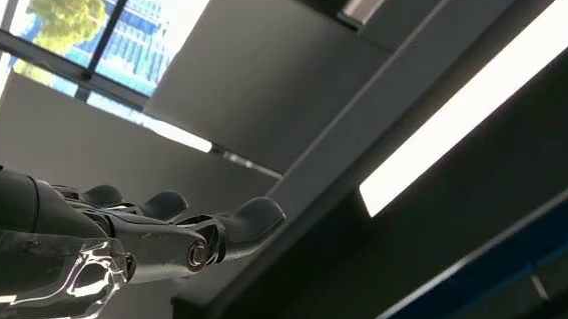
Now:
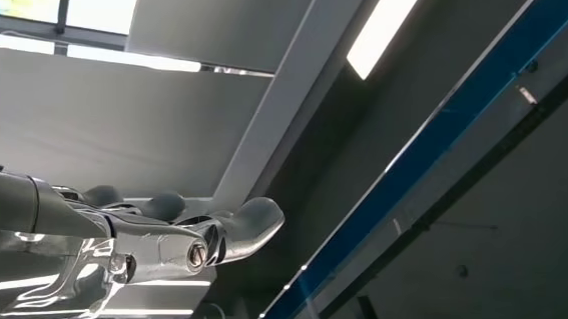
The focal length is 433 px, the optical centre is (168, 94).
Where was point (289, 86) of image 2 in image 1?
[293, 192]
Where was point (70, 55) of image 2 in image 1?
[89, 102]
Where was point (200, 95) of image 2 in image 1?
[203, 175]
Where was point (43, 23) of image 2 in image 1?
[74, 64]
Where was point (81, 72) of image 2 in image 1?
[95, 121]
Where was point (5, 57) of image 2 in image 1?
[27, 87]
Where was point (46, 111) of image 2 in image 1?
[50, 147]
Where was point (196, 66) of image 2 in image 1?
[207, 146]
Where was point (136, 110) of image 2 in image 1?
[137, 172]
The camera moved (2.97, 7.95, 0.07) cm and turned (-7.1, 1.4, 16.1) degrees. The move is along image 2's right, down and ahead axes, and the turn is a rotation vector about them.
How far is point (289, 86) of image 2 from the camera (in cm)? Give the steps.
Same point in image 1: (293, 192)
Lens distortion: small
Corrected for the turn = (293, 192) rotated by (7.1, -1.4, -16.1) degrees = (294, 101)
Shift in y = 101 - 86 = 15 px
Pixels from centre = 101 - 94 = 7 px
Depth = (focal length * move down - pixels from centre * move ahead) / shift = (433 * 7.95 - 7 * 0.07) / 15 = (3442.35 - 0.49) / 15 = 3441.86 / 15 = 229.5 cm
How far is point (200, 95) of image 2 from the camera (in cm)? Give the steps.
Same point in image 1: (203, 175)
Lens distortion: small
Corrected for the turn = (203, 175) rotated by (7.1, -1.4, -16.1) degrees = (205, 110)
Shift in y = 110 - 95 = 15 px
Pixels from centre = 110 - 94 = 16 px
Depth = (focal length * move down - pixels from centre * move ahead) / shift = (433 * 7.95 - 16 * 0.07) / 15 = (3442.35 - 1.12) / 15 = 3441.23 / 15 = 229.4 cm
